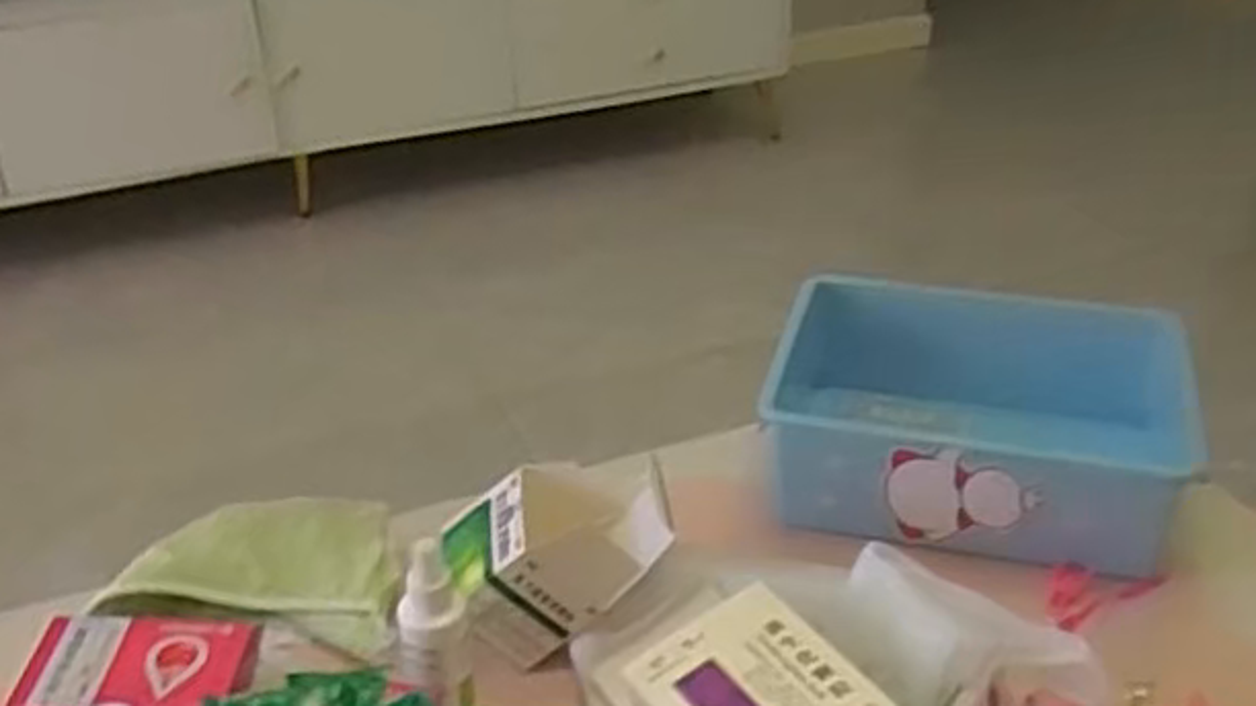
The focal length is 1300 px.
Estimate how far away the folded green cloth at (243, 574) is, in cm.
91.8
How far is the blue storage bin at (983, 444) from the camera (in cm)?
103.3
